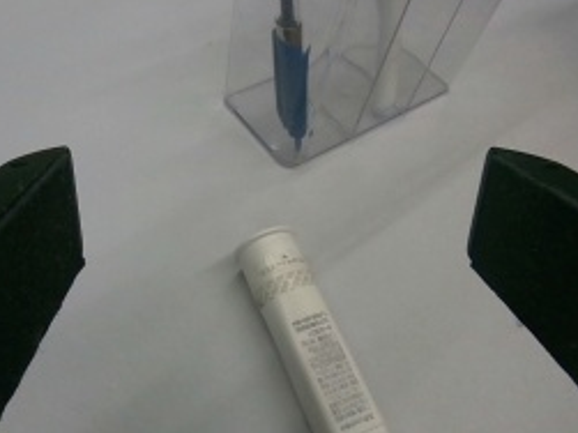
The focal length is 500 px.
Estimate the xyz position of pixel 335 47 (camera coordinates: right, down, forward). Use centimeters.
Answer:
(1.7, -6.5, 19.1)

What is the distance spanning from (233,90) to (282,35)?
57 mm

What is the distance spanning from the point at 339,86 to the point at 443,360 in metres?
0.12

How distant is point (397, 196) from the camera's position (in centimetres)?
25.1

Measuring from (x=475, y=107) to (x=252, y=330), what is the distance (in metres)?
0.20

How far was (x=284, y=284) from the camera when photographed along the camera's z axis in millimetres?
187

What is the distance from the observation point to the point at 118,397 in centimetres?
17.5

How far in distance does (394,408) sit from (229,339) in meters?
0.07

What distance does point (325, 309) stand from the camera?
18.7 centimetres

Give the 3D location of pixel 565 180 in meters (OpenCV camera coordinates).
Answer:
(0.046, -0.006, 0.087)

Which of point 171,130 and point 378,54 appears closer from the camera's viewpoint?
point 378,54

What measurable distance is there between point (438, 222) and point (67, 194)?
0.19 metres

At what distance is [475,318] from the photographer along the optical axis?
0.724ft

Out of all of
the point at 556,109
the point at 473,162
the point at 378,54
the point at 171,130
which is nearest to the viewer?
the point at 378,54

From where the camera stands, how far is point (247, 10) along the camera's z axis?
0.21 meters

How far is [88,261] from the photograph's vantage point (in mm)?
201

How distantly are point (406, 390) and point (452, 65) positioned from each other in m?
0.17

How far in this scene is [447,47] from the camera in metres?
0.25

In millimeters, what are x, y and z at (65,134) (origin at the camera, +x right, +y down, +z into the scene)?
(-111, -40, 236)

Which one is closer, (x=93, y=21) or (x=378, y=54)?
(x=378, y=54)

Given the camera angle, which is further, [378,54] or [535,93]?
[535,93]

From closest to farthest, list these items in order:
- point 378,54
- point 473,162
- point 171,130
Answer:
point 378,54, point 171,130, point 473,162

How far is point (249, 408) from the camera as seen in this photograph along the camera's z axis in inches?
7.16
